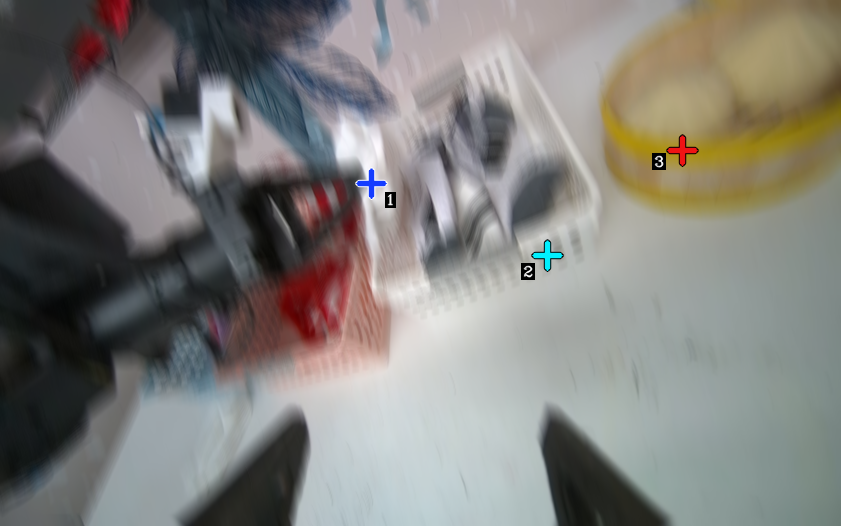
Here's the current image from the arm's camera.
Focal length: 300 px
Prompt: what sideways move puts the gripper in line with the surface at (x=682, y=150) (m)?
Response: Right 0.188 m

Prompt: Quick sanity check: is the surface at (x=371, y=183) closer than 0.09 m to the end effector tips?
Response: No

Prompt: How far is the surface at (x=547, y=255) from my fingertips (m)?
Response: Roughly 0.206 m

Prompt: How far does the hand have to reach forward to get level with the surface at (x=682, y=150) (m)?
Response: Roughly 0.164 m

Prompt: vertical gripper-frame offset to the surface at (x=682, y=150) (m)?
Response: Up 0.059 m

